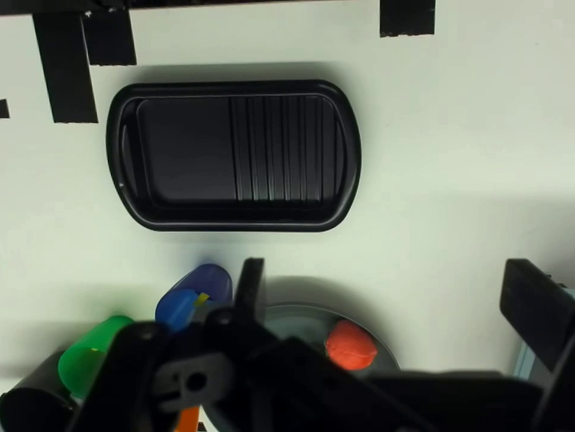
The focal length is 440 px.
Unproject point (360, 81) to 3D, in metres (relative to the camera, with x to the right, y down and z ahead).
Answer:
(0.072, -0.132, 0.431)

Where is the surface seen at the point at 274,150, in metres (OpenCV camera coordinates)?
(-0.014, -0.068, 0.460)

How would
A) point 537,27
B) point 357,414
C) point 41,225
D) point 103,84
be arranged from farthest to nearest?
point 41,225 → point 103,84 → point 537,27 → point 357,414

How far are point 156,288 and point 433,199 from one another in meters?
0.342

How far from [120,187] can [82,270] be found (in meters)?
0.144

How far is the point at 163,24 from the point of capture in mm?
433

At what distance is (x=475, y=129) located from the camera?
1.429 ft

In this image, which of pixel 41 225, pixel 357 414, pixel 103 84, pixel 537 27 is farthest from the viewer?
pixel 41 225

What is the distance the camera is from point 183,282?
0.473m

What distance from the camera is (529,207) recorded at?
1.502 ft

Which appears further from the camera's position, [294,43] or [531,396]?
[294,43]

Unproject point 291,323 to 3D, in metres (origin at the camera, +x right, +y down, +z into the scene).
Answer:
(0.006, 0.132, 0.539)

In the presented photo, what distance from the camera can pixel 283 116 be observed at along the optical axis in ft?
1.469

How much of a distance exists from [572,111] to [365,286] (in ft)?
0.904

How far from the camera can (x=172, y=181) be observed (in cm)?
48.6

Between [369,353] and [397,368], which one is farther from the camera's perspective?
[397,368]

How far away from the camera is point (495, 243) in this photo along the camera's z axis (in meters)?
0.476

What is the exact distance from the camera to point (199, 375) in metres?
0.108

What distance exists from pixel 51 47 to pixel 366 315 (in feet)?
1.473

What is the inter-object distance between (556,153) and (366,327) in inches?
10.52

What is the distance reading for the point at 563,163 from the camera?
1.436ft

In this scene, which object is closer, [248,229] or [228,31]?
[228,31]

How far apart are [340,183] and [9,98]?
0.364 m
